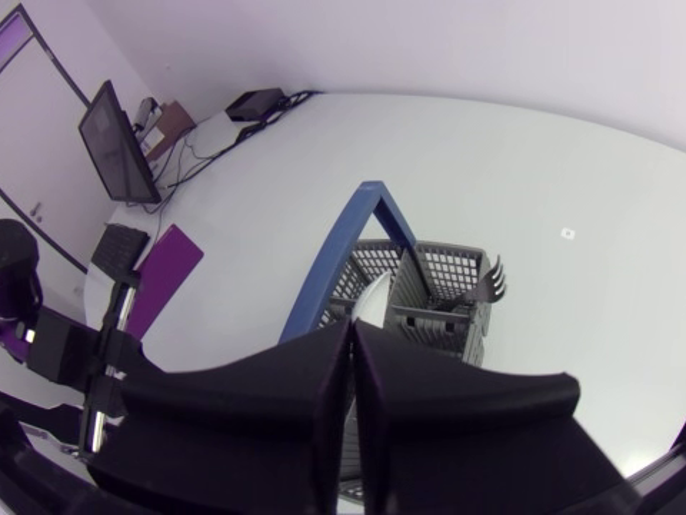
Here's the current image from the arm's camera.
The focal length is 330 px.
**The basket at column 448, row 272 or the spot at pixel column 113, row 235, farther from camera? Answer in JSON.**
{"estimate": "spot at pixel column 113, row 235"}

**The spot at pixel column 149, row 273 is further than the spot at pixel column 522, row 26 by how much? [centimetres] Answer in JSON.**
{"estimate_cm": 33.4}

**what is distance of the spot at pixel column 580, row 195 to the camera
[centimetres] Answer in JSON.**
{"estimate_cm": 35.9}

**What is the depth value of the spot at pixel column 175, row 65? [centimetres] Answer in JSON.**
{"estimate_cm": 135.5}

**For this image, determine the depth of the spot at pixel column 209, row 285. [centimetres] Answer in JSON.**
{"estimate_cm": 57.8}

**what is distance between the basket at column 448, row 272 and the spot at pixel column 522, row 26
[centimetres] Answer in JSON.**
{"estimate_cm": 44.8}

